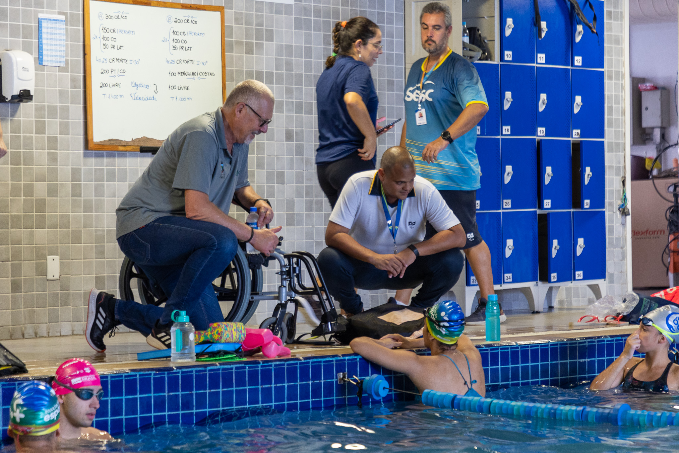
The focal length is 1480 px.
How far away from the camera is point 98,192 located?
9180 millimetres

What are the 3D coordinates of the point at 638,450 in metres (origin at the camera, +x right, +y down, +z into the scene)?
(0.89, 0.67, 4.39)

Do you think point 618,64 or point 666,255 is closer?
point 618,64

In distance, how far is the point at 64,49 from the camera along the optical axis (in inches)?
353

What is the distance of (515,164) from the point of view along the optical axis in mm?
10727

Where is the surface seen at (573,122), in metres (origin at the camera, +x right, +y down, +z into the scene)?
(1.78, -0.79, 11.23)

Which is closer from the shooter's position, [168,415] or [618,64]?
[168,415]

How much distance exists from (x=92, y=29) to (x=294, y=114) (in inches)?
69.2

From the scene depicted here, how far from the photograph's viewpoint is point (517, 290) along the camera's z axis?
38.3 feet

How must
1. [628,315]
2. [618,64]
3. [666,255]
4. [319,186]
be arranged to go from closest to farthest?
[628,315]
[319,186]
[618,64]
[666,255]

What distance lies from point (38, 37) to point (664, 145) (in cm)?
978

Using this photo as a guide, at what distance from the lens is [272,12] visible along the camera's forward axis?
10.1 meters

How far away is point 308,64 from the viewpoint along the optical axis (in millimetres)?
10352

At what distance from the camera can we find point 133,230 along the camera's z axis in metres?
6.14

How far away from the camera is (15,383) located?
465 cm

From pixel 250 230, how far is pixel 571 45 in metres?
5.61

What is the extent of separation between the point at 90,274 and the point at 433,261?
270cm

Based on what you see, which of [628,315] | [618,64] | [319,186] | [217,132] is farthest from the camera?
[618,64]

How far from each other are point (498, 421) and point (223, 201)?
1907 millimetres

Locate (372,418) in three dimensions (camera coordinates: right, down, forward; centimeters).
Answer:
(12, 70, 541)

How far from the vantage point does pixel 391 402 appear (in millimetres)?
5934

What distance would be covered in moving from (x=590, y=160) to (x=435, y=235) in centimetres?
433
